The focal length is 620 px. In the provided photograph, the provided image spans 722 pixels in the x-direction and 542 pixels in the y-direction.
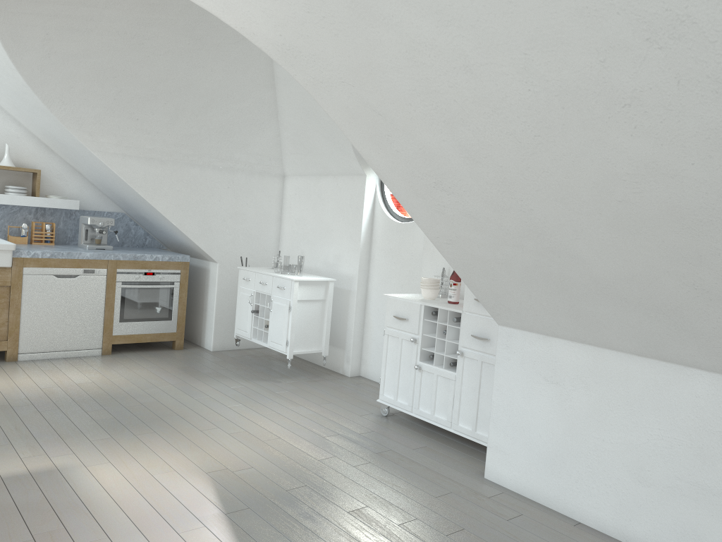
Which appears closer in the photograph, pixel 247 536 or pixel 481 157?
pixel 481 157

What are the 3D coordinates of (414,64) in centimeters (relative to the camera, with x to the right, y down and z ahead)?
(18, -64, 215)

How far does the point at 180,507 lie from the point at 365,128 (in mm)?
1995

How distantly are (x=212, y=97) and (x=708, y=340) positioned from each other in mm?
4332

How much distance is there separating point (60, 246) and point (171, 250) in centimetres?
128

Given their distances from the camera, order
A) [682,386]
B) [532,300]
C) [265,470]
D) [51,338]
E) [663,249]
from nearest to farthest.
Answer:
[663,249] → [682,386] → [532,300] → [265,470] → [51,338]

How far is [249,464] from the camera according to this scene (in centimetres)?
359

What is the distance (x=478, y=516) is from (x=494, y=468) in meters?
0.50

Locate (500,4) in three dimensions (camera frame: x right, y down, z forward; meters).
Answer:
(0.39, -0.69, 1.74)

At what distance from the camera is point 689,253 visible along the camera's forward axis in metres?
2.17

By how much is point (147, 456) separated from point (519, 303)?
2.27 meters

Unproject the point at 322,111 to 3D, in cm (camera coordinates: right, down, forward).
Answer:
(-33, -121, 536)

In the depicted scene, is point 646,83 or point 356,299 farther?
point 356,299

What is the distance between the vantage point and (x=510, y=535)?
118 inches

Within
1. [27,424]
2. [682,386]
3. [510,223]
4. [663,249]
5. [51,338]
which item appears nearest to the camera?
[663,249]

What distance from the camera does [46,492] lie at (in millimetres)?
3041

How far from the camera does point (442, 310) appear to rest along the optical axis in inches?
171

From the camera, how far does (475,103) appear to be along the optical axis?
7.01 ft

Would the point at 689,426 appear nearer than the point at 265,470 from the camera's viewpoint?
Yes

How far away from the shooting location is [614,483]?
121 inches

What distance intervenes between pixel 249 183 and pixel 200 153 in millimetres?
654

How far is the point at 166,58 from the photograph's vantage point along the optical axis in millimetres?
4925

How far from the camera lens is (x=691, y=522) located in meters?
2.79
